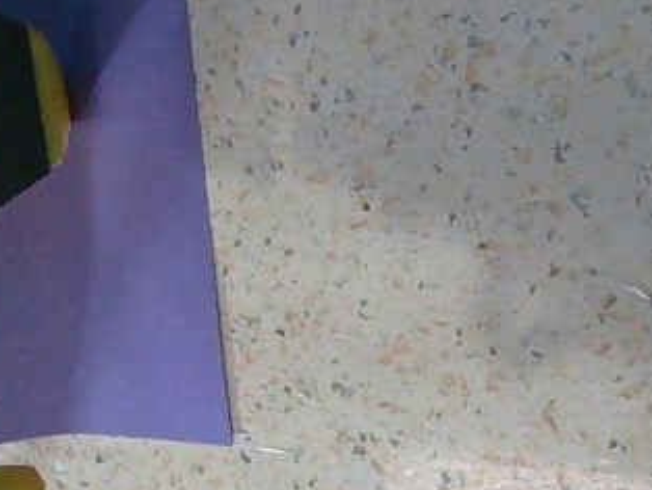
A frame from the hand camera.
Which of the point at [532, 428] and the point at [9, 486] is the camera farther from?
The point at [532, 428].

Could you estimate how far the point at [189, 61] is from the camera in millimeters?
213mm.

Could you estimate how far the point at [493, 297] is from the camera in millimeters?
170mm.

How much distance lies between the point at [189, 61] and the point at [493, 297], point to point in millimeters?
101mm.

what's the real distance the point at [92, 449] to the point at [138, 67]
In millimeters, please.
112mm.

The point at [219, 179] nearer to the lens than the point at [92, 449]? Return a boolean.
True

